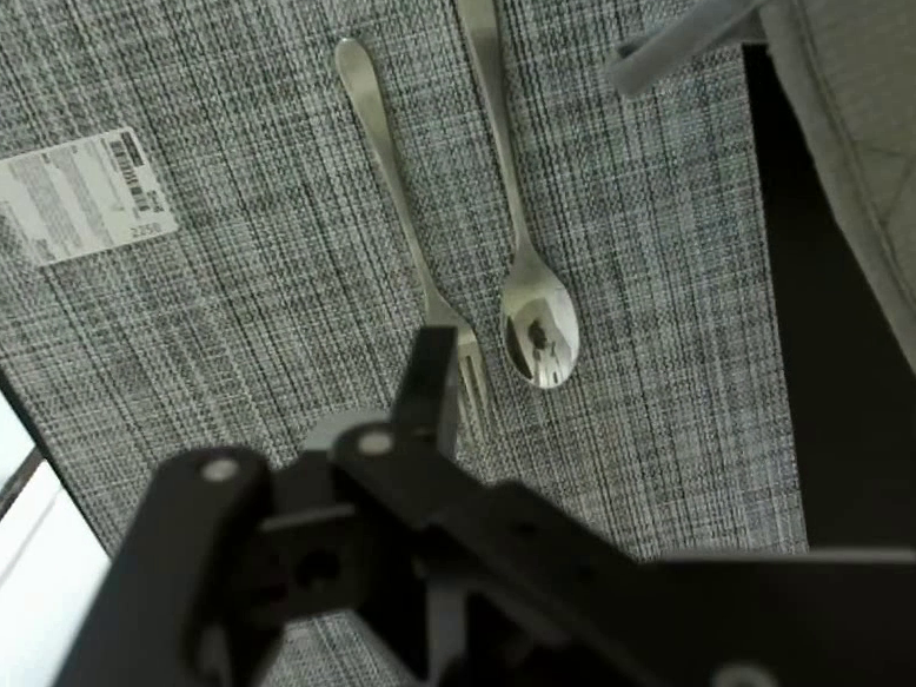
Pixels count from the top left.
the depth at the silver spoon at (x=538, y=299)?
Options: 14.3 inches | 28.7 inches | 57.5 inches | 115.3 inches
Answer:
14.3 inches
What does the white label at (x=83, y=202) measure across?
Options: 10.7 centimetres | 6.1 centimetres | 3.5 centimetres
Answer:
6.1 centimetres
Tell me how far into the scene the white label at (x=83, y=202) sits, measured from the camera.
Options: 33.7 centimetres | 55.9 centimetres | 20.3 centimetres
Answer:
33.7 centimetres
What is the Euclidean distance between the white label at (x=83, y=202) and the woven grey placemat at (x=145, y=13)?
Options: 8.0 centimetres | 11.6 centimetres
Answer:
8.0 centimetres
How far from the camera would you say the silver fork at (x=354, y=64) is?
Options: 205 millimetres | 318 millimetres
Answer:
318 millimetres
